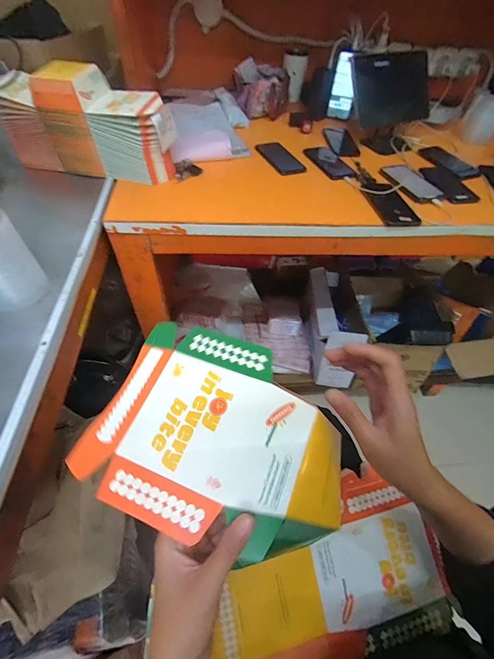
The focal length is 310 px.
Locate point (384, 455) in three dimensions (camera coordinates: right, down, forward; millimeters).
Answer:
(115, 106, 261)

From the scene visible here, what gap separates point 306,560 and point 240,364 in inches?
9.83

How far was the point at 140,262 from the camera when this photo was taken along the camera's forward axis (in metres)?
0.686

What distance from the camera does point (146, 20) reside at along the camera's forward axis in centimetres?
95.0

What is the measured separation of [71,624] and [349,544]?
1.639 ft

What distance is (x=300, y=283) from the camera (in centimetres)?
161.8

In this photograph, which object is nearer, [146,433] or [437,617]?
[146,433]

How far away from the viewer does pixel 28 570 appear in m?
0.502

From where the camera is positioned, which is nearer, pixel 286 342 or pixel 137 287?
pixel 137 287

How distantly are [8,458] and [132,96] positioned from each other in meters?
0.681

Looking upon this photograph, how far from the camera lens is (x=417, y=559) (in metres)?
0.382

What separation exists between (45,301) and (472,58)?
145.9 cm

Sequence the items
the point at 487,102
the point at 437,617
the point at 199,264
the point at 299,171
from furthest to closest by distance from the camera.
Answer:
the point at 199,264 → the point at 487,102 → the point at 299,171 → the point at 437,617

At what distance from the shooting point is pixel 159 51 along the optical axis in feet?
3.313

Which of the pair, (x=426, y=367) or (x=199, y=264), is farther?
(x=199, y=264)

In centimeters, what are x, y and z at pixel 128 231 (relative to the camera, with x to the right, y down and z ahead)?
(-23.7, -19.5, 62.0)

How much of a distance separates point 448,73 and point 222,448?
4.748ft

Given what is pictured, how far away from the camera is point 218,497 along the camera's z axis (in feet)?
0.817

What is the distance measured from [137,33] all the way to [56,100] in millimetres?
605

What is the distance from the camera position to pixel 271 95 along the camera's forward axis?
36.85 inches

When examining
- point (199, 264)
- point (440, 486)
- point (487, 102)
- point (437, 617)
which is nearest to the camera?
point (440, 486)

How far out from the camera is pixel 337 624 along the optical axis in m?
0.350

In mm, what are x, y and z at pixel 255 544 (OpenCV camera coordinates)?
(6, 170, 245)
